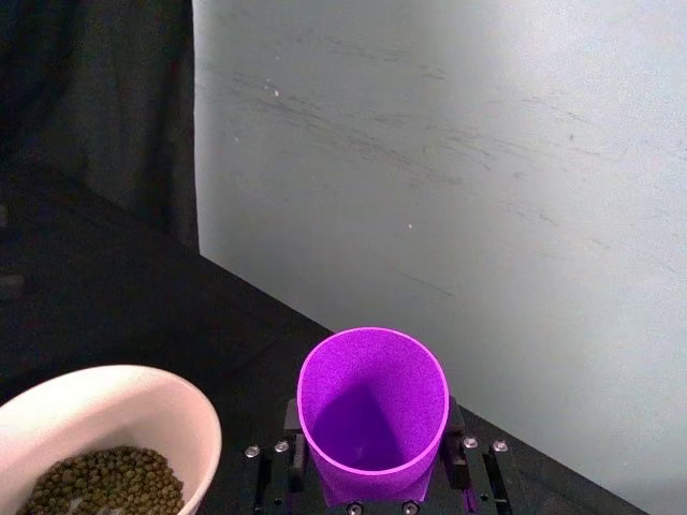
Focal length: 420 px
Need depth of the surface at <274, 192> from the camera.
858 mm
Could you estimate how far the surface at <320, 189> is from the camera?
796 mm
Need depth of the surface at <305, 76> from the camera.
740 mm
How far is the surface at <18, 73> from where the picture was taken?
697 mm
